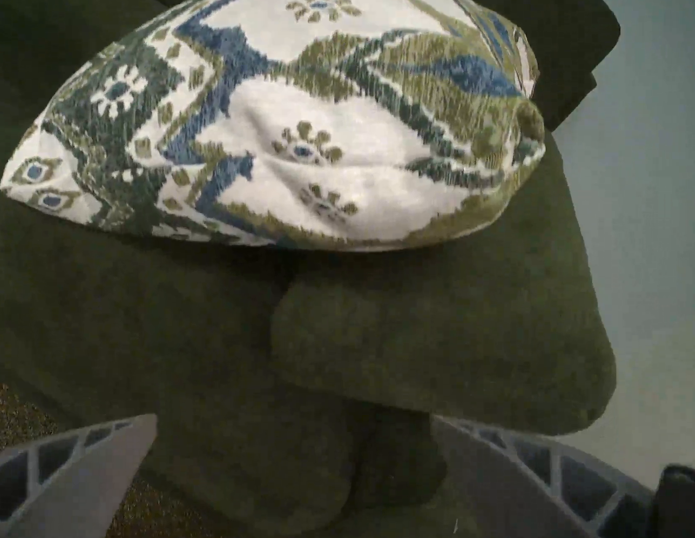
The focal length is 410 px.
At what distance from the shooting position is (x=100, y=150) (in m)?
0.28

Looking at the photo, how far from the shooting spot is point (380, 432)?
445 millimetres

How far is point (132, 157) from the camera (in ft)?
0.88

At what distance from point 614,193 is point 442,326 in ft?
3.49

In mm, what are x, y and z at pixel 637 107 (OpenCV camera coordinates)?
(711, -400, 968)

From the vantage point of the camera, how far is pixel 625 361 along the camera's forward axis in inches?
53.82

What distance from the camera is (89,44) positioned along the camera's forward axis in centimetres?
50.7

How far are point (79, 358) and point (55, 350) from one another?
0.03m

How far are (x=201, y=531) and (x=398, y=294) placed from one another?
0.72 metres

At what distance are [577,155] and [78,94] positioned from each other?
3.793 feet

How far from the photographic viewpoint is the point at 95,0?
571 millimetres

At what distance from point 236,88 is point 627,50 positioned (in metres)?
1.06

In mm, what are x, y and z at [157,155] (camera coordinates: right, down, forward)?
(-125, -78, 262)

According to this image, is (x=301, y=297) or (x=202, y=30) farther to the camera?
(x=301, y=297)

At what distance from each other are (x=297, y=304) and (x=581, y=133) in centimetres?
102.4

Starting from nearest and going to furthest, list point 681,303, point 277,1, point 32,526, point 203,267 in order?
point 32,526
point 277,1
point 203,267
point 681,303

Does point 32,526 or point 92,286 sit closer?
point 32,526

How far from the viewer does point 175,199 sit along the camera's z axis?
0.921 ft

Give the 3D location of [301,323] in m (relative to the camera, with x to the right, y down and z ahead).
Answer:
(-0.038, 0.045, 0.344)

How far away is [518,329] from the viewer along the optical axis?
308 mm

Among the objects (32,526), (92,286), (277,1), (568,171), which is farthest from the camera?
(568,171)

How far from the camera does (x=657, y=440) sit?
1.07 metres

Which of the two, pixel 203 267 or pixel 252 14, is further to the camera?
pixel 203 267
